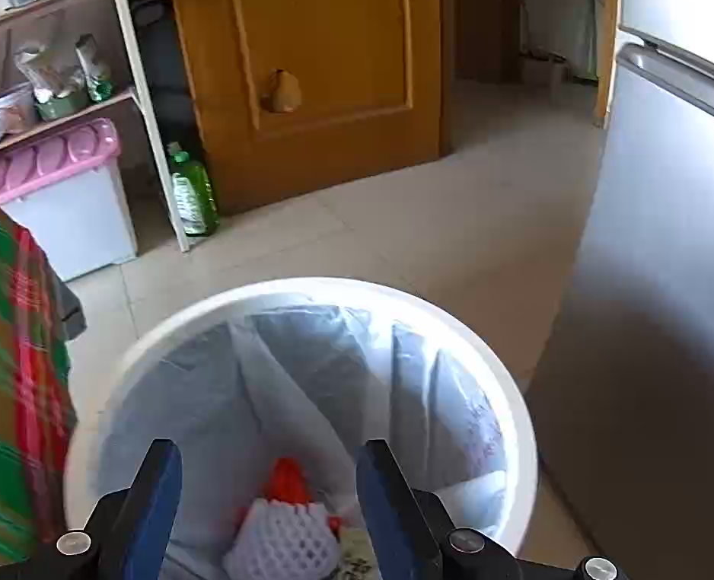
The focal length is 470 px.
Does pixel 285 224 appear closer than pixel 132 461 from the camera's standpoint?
No

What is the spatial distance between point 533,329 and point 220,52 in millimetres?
980

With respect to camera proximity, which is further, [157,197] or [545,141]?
[545,141]

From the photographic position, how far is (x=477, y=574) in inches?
2.64

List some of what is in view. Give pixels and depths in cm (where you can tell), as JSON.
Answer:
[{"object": "foam net", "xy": [281, 547]}, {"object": "bin", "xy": [512, 403], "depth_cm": 23.4}]

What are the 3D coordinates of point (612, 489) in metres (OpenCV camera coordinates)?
(0.365, 0.254, 0.533)

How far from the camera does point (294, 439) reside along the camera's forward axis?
1.189 feet

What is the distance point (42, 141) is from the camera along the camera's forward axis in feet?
3.46

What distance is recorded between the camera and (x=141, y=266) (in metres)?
1.13

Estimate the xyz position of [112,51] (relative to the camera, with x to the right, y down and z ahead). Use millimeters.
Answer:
(-664, -719, 1096)

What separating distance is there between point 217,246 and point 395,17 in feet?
2.77

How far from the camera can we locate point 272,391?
1.113 ft

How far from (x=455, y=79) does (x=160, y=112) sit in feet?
6.23

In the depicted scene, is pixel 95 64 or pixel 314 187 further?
pixel 314 187

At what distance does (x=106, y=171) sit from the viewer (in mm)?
948

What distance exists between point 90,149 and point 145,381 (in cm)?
94.8

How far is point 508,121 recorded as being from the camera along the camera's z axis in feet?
6.55

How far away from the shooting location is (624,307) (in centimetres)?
47.2
